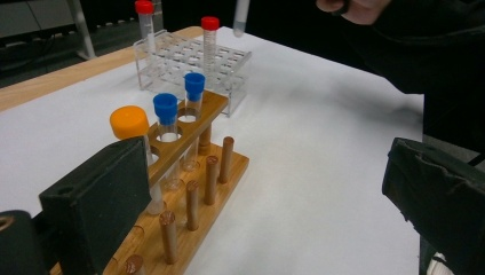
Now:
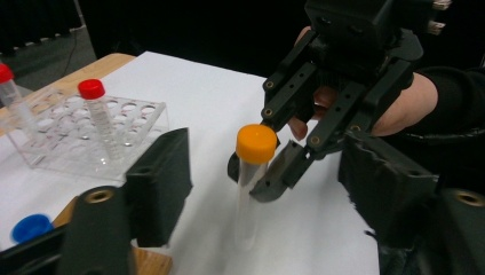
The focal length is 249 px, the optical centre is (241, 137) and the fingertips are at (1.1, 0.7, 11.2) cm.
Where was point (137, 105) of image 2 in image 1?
[229, 52]
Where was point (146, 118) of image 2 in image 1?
[237, 60]
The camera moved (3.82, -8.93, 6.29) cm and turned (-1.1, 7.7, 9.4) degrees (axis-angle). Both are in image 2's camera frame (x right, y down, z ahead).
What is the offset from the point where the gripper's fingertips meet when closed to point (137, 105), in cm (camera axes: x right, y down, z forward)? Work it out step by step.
Match in image 1: (229, 52)
Lens distortion: small
Corrected for the turn = (229, 52) rotated by (1.1, -7.7, -9.4) degrees = (180, 51)
Parallax in y = 51 - 105 = -54 px
Pixels from centre = 51 - 137 = -86 px
Depth = (focal length * move down - pixels from centre * move ahead) / parallax = (249 * (-8.93) - (-86) * 6.29) / (-54) = (-2223.57 - (-540.94)) / (-54) = -1682.63 / (-54) = 31.2 cm
Right of the camera = (x - centre x) * depth / focal length = (137 - 241) * 31.2 / 249 = -13.0 cm
Down from the camera = (y - centre y) * depth / focal length = (105 - 137) * 31.2 / 249 = -4.0 cm
Offset = (right, down, depth) - fingertips = (-13.0, -4.0, 31.2) - (1.1, 0.7, 11.2) = (-14.1, -4.7, 20.0) cm
Between the fingers? no
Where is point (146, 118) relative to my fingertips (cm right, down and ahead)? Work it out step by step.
Match in image 1: (237, 60)
Lens distortion: small
Corrected for the turn = (237, 60) rotated by (1.1, -7.7, -9.4) degrees = (190, 58)
Parallax in y = 58 - 118 = -60 px
Pixels from centre = 58 - 137 = -79 px
Depth = (focal length * move down - pixels from centre * move ahead) / parallax = (249 * (-8.93) - (-79) * 6.29) / (-60) = (-2223.57 - (-496.91)) / (-60) = -1726.66 / (-60) = 28.8 cm
Right of the camera = (x - centre x) * depth / focal length = (146 - 241) * 28.8 / 249 = -11.0 cm
Down from the camera = (y - centre y) * depth / focal length = (118 - 137) * 28.8 / 249 = -2.2 cm
Offset = (right, down, depth) - fingertips = (-11.0, -2.2, 28.8) - (1.1, 0.7, 11.2) = (-12.1, -2.9, 17.6) cm
Between the fingers? no
